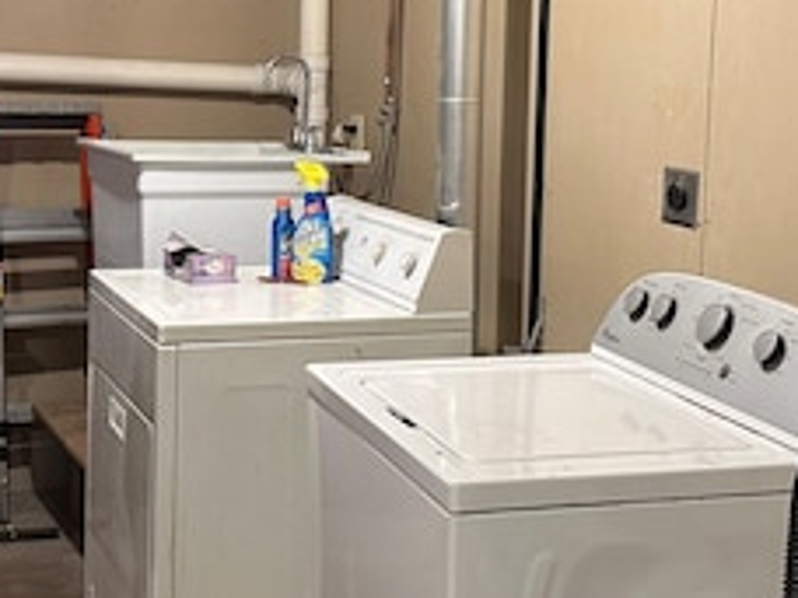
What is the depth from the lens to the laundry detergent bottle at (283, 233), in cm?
321.3
